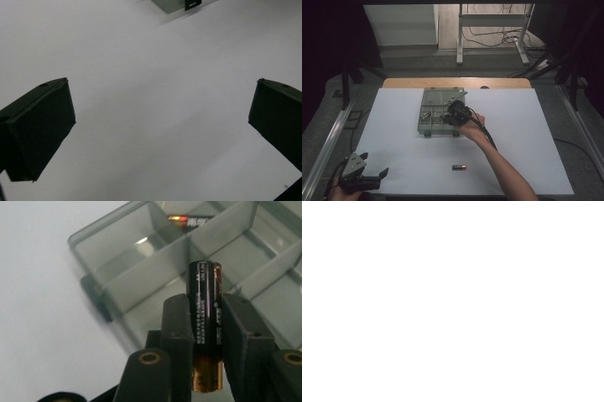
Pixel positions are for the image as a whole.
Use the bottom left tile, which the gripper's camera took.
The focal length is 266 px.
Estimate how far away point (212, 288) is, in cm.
10.5
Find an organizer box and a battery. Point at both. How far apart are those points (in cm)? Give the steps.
Organizer box: pixel (301, 275), depth ≈ 19.8 cm
Battery: pixel (205, 324), depth ≈ 10.0 cm
Offset in the image plane ≈ 8.7 cm
Depth offset = 19.8 − 10.0 = 9.8 cm
Distance = √(offset in the image plane² + depth offset²) = √(8.7² + 9.8²) = 13.1 cm
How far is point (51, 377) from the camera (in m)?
0.181
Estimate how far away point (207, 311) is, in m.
0.102
